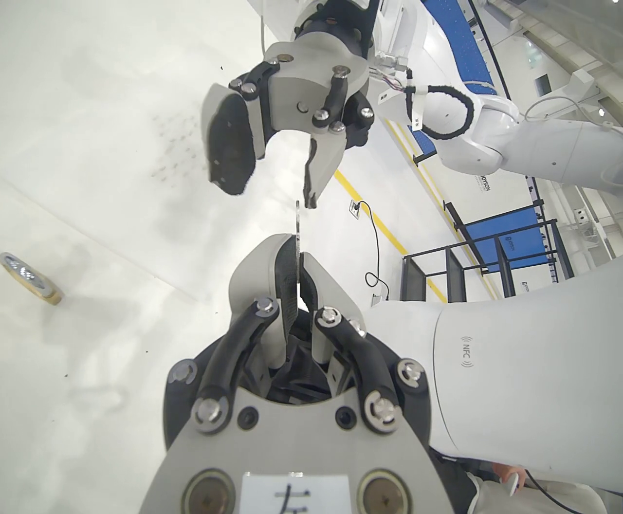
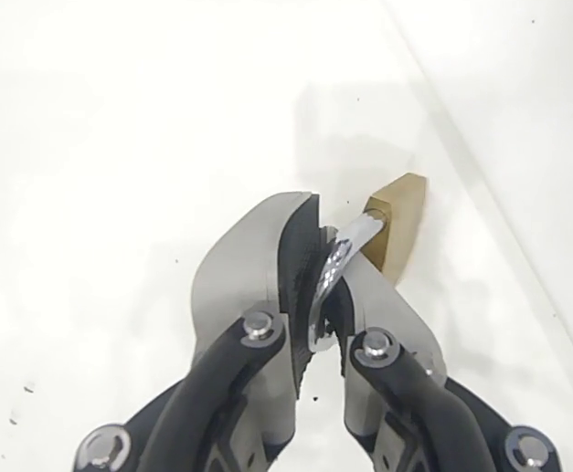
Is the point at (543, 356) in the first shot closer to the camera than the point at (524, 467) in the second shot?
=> No
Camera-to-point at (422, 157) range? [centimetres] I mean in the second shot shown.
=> 15.6 cm
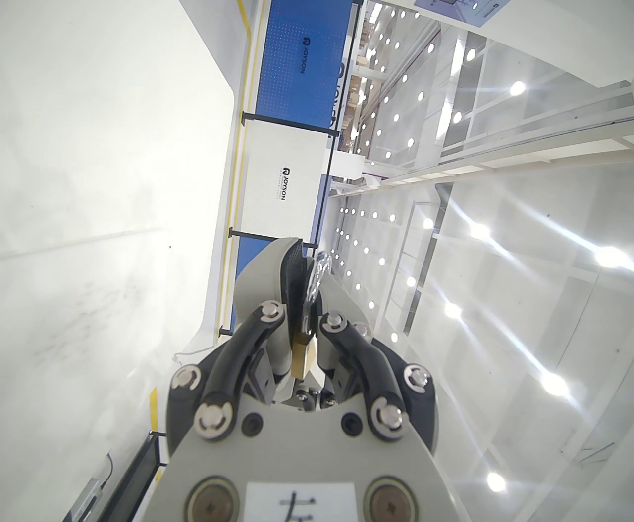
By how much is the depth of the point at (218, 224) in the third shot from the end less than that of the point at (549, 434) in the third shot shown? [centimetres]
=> 435.8 cm
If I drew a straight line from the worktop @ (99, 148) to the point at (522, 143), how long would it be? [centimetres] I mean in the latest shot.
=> 806.0 cm
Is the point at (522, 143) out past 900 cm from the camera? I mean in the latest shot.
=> No
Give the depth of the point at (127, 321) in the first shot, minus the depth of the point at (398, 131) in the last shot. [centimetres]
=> -945.3 cm
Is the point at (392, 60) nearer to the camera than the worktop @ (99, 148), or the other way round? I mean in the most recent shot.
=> The worktop @ (99, 148)
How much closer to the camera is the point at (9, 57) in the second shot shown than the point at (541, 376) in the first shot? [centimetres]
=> 4.2 cm
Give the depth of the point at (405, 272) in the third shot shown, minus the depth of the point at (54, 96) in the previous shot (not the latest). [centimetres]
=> 917.0 cm
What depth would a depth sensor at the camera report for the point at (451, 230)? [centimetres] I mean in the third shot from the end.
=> 386.1 cm
